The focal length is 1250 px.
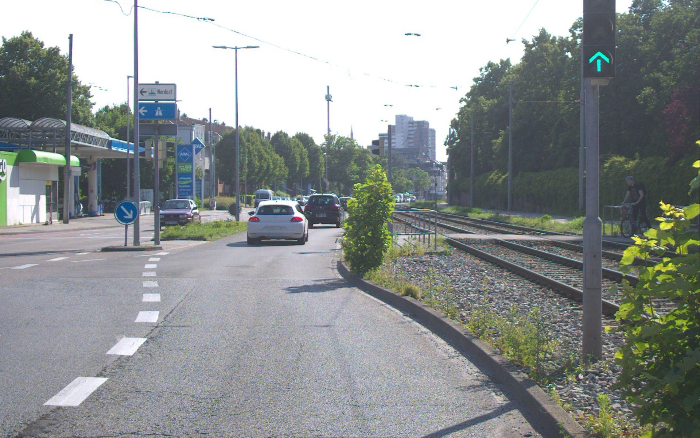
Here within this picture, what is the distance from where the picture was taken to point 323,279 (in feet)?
77.1

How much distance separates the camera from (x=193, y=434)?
320 inches

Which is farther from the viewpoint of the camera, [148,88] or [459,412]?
[148,88]

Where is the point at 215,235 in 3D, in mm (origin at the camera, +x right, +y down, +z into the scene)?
(-4421, 683, 41704)

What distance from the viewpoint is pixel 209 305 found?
17.3m

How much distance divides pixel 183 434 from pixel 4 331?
21.3 ft

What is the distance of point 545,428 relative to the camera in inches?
330

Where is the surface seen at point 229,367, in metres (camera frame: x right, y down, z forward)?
(-1.08, 1.38, 11.43)

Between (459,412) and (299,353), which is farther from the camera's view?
(299,353)

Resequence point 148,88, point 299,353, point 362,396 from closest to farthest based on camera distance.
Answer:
point 362,396
point 299,353
point 148,88

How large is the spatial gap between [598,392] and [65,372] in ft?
15.1

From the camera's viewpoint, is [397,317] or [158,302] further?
[158,302]

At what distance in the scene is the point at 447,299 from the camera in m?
17.5

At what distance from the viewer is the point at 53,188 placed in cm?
7091

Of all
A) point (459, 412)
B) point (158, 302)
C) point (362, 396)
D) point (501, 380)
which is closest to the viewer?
point (459, 412)

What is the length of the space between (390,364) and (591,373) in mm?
2178

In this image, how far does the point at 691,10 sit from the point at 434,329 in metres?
70.3

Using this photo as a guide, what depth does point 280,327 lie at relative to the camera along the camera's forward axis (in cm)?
1465

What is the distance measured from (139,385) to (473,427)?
9.82 ft

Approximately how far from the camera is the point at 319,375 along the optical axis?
10.8 meters

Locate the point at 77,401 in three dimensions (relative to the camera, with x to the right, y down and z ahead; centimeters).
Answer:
(-201, 138, 929)

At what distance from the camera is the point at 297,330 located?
14215 mm

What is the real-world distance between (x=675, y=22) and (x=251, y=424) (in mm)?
75805
